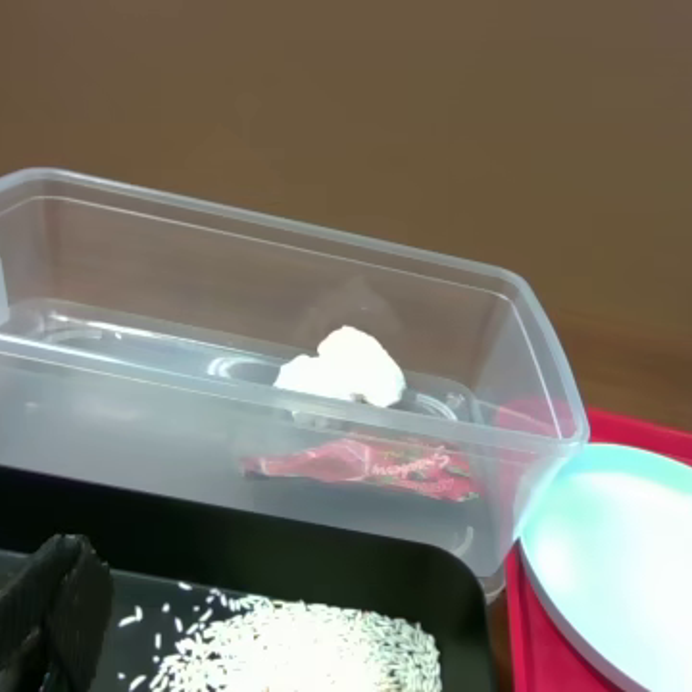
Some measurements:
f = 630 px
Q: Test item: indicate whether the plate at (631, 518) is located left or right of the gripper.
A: right
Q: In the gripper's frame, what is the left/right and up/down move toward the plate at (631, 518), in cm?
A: right 13.6 centimeters, down 19.0 centimeters
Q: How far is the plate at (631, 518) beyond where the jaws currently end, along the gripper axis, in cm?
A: 22.7 centimeters
